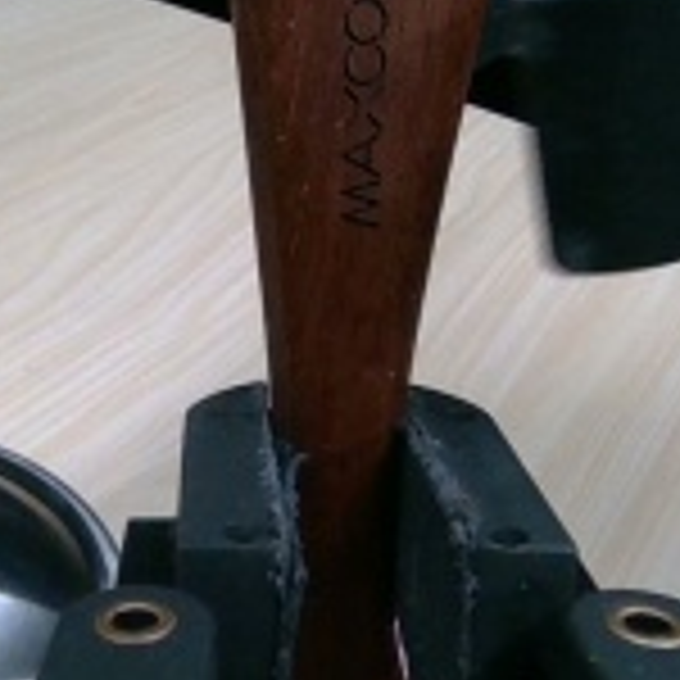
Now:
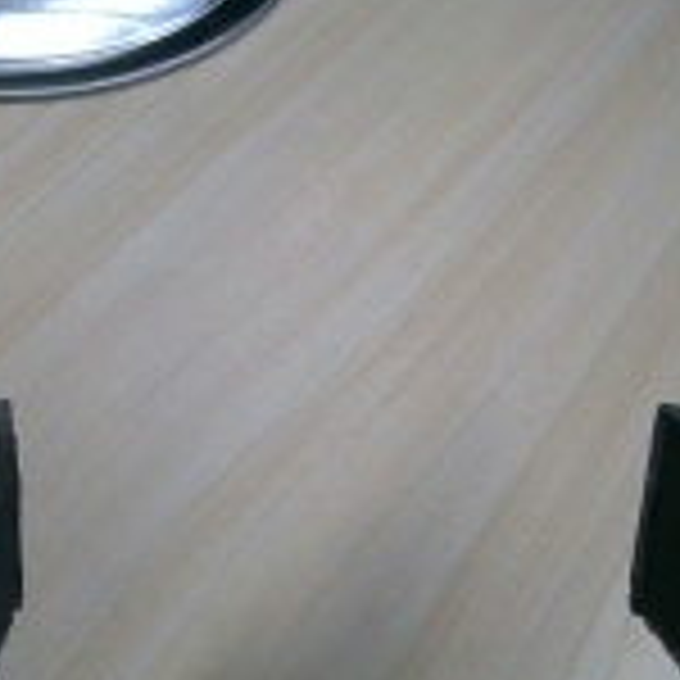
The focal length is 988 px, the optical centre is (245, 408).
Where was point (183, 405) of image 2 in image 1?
out of view
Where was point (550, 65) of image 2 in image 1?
out of view
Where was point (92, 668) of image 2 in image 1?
out of view
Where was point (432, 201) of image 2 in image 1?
out of view
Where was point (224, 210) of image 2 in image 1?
out of view
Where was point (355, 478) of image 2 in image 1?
out of view
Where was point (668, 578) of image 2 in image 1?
on the gripper
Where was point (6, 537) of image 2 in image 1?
on the gripper
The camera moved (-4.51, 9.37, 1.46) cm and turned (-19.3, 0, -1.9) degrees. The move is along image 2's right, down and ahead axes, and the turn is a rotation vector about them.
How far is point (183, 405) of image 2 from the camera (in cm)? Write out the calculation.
In image 1: out of view, so can't triangulate
Depth ≈ 16.9 cm
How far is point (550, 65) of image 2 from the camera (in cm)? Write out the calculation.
In image 1: out of view, so can't triangulate
Depth ≈ 22.4 cm
